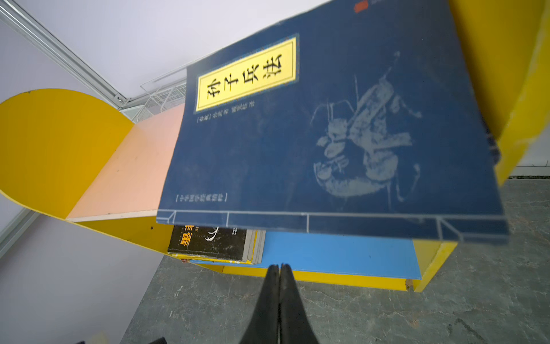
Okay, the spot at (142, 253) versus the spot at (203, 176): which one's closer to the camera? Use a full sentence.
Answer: From the camera's viewpoint, the closer of the spot at (142, 253) and the spot at (203, 176) is the spot at (203, 176).
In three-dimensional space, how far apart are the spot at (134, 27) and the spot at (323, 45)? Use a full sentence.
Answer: The vector from the spot at (134, 27) to the spot at (323, 45) has a length of 0.513 m.
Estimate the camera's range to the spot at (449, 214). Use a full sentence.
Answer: The estimated depth of the spot at (449, 214) from the camera is 0.069 m.
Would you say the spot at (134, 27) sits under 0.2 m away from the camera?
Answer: nope
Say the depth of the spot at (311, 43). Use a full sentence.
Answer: The camera is separated from the spot at (311, 43) by 0.122 m.
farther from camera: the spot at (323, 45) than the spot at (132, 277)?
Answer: nope
